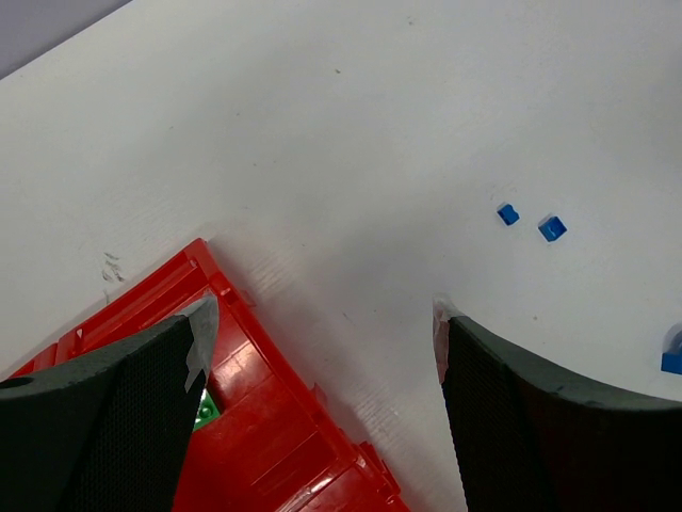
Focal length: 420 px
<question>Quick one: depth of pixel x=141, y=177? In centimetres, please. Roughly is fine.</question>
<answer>33 centimetres</answer>
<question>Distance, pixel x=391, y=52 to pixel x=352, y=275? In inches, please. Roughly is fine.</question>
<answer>8 inches</answer>
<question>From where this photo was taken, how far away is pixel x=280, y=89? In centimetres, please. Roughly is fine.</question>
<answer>35 centimetres</answer>
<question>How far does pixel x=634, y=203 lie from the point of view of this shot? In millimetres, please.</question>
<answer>375 millimetres</answer>
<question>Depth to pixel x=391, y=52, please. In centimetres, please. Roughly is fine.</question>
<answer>36 centimetres</answer>
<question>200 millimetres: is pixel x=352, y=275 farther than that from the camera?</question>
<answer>yes</answer>
